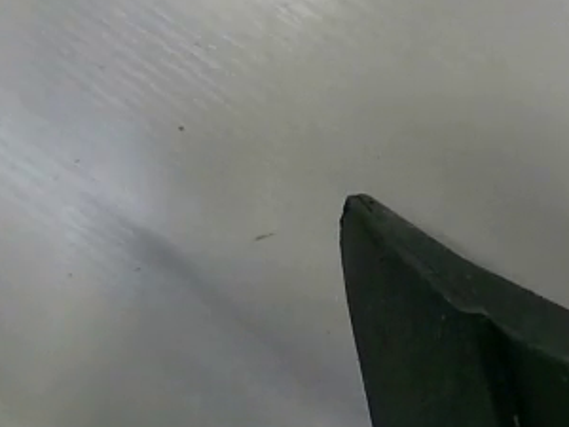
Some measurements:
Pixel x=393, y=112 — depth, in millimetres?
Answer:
189 millimetres
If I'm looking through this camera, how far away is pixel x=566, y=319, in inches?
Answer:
3.6 inches
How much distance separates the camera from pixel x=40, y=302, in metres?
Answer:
0.209 metres
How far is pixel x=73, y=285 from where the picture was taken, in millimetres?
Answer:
207 millimetres
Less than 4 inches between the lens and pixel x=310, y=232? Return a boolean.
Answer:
False
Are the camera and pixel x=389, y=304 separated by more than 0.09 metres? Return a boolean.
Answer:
True
